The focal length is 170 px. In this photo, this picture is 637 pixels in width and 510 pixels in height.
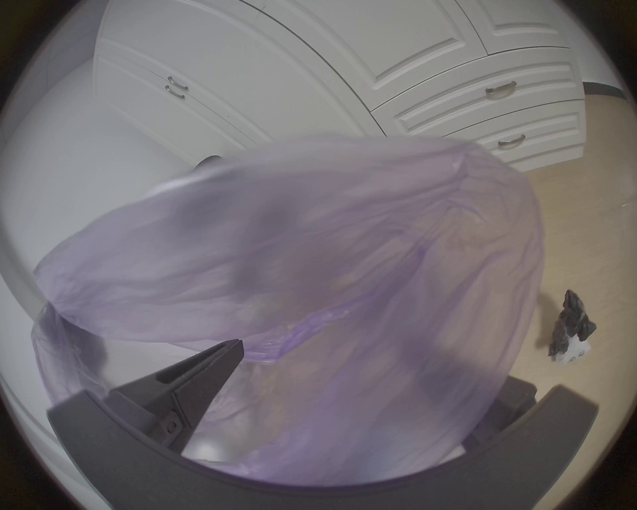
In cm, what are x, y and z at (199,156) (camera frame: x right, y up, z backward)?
(-59.2, 49.3, -67.9)

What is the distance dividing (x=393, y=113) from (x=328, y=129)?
21.4 cm

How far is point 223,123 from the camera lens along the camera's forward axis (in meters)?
0.515

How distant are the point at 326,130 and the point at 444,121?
38.0 centimetres

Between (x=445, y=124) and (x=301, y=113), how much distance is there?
17.82 inches

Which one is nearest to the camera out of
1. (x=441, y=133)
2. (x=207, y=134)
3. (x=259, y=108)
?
(x=441, y=133)

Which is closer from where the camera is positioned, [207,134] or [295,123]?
[295,123]

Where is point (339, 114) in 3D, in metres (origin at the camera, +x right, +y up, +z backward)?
(0.067, 0.440, -0.442)

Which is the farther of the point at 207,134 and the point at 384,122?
the point at 207,134

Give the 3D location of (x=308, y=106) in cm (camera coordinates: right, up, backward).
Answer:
(-3.2, 46.7, -43.7)

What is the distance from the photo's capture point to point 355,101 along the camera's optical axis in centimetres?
39.4

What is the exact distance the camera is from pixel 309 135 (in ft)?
1.747

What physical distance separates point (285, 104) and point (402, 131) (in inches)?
14.98

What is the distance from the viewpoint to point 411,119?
15.50 inches

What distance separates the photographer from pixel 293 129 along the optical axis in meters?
0.519

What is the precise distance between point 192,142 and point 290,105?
526 mm

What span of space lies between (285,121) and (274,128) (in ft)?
0.182

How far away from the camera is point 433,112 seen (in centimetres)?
35.0

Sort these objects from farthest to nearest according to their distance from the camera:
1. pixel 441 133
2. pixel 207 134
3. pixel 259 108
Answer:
pixel 207 134 → pixel 259 108 → pixel 441 133

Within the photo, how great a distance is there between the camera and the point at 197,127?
0.531m

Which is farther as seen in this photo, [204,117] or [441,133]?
[204,117]

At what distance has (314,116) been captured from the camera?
1.522 feet

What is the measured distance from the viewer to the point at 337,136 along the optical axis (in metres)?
0.512
